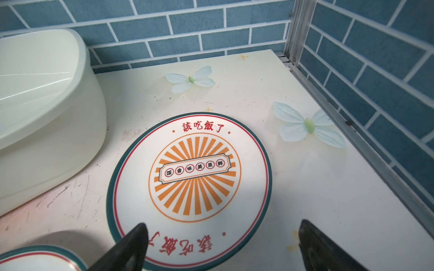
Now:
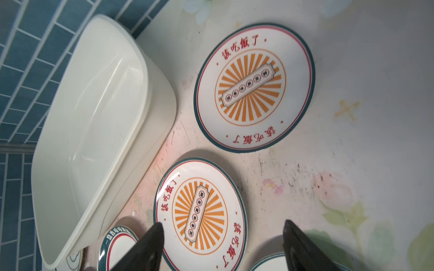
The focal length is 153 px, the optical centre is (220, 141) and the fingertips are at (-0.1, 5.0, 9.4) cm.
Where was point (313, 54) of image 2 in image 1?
[271, 165]
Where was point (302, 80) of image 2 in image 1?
[257, 187]
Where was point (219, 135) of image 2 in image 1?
[130, 221]
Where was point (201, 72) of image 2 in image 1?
[151, 129]
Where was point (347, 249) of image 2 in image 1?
out of view
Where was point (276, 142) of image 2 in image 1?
[209, 268]
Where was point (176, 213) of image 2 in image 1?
out of view
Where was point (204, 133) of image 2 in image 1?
[107, 210]
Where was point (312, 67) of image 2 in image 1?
[269, 176]
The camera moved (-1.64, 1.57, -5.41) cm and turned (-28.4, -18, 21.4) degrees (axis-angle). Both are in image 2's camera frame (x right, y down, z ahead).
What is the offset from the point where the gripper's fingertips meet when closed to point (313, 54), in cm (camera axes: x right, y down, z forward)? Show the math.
Same point in image 1: (271, 165)
Lens distortion: small
Without the rotation = (271, 165) rotated by (28.4, 18, -21.4) degrees = (331, 47)
Disparity in x = 331 − 313 = 18 px
Pixels from centre = 331 − 220 = 111 px
Depth = (focal length × move right − pixels from centre × move ahead) ÷ disparity = (153 × (-1.64) − 111 × (-5.41)) ÷ 18 = (-250.92 − (-600.51)) ÷ 18 = 349.59 ÷ 18 = 19.4 cm
Right of the camera ≈ 11.8 cm
Down from the camera ≈ -10.4 cm
From the fingertips = (right, down, depth) − fingertips = (11.8, -10.4, 19.4) − (-0.1, 5.0, 9.4) = (11.9, -15.4, 10.0) cm
Would closing now pinch that exact spot? no
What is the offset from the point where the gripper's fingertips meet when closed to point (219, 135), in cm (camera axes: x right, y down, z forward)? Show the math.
Same point in image 1: (130, 221)
Lens distortion: small, but non-square pixels can throw off triangulation
Depth by eye ≈ 24.6 cm
Right of the camera = (x − centre x) × depth ÷ focal length = (219 − 220) × 24.6 ÷ 153 = -0.2 cm
Down from the camera = (y − centre y) × depth ÷ focal length = (135 − 141) × 24.6 ÷ 153 = -1.0 cm
From the fingertips = (right, down, depth) − fingertips = (-0.2, -1.0, 24.6) − (-0.1, 5.0, 9.4) = (-0.1, -6.0, 15.2) cm
Would closing now pinch that exact spot? no
